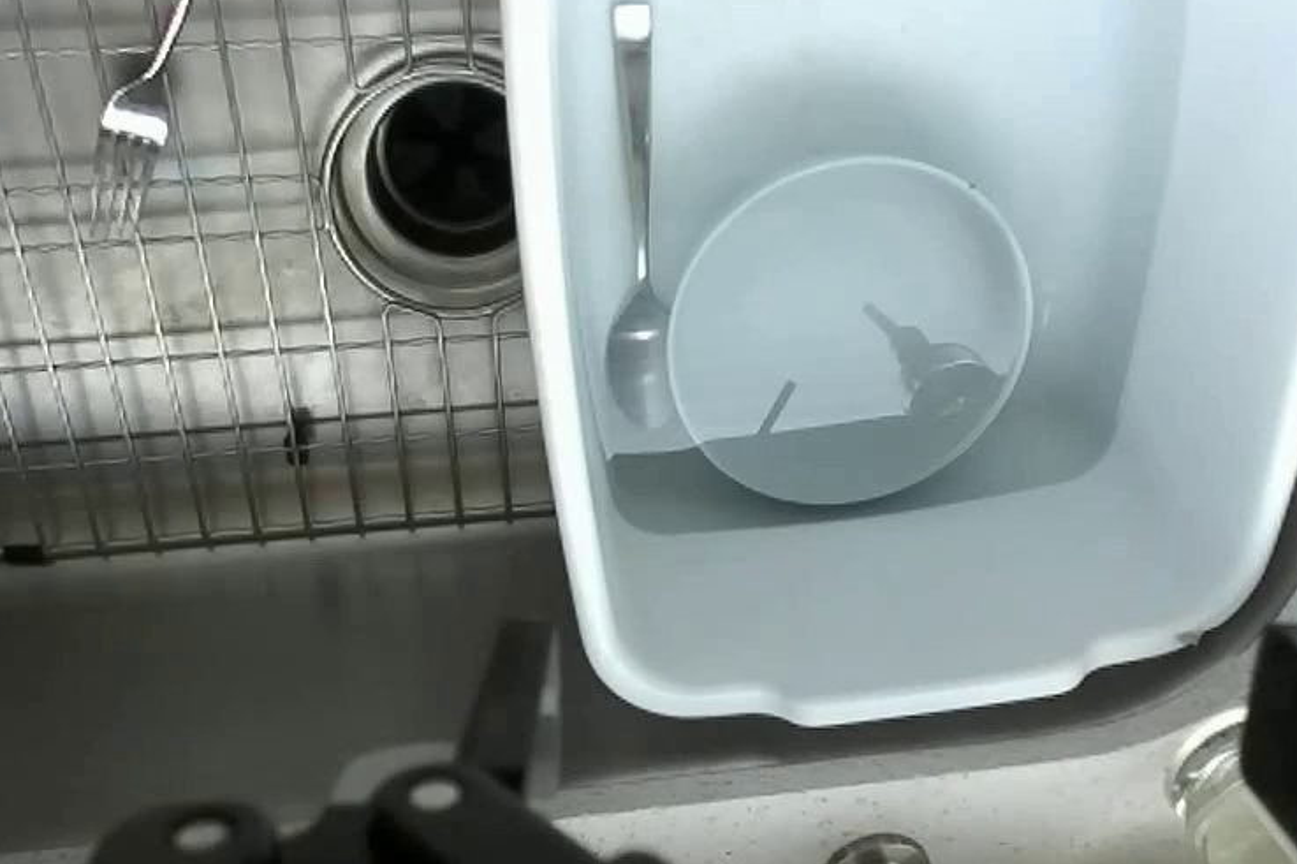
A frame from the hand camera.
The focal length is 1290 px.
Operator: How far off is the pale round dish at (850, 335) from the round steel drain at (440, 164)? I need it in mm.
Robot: 218
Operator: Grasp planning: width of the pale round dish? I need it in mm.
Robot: 167
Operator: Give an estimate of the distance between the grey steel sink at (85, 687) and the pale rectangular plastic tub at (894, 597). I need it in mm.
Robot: 379
